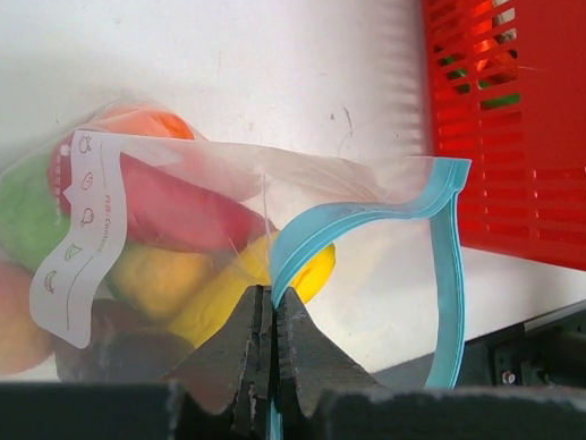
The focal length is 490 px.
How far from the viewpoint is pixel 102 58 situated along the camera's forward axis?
0.347 metres

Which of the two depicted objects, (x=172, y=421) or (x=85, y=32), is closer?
(x=172, y=421)

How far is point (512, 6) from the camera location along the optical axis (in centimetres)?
35.5

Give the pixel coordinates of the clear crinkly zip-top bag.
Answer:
(327, 186)

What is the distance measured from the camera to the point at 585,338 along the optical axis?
494 mm

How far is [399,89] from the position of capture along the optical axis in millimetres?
452

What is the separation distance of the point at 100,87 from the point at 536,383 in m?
0.532

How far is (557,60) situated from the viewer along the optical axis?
12.98 inches

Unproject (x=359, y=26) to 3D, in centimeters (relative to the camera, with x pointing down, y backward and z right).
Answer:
(-17.5, -43.5, 6.7)

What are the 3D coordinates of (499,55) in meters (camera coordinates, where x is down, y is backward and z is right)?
(-0.131, -0.377, 0.169)

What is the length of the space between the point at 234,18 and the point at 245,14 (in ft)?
0.036

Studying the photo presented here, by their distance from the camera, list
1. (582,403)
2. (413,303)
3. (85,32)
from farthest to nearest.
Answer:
(413,303)
(85,32)
(582,403)

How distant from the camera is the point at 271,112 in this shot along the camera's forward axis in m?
0.400

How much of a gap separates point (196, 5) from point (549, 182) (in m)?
0.303

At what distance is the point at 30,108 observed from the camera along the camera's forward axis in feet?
1.071

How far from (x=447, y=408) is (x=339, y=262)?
1.313 feet

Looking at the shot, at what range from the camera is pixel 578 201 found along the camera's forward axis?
1.106 feet

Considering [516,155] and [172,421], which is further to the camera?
[516,155]
